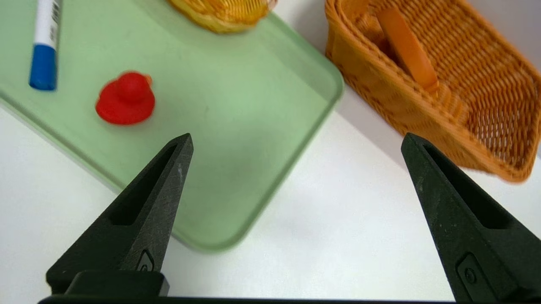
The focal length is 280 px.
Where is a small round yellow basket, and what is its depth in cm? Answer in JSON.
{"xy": [222, 13], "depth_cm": 30.7}
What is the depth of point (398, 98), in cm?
30.9
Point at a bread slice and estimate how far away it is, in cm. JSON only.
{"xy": [407, 46], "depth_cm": 26.9}
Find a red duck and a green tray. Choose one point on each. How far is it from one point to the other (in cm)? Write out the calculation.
Red duck: at (125, 98), depth ≈ 23.1 cm
Green tray: at (236, 109), depth ≈ 29.7 cm
Difference across the image ≈ 8.6 cm
Depth difference = 29.7 - 23.1 = 6.6 cm
Total distance = sqrt(difference across the image^2 + depth difference^2) = sqrt(8.6^2 + 6.6^2) = 10.8 cm
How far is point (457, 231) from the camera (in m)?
0.080
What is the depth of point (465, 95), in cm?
40.8
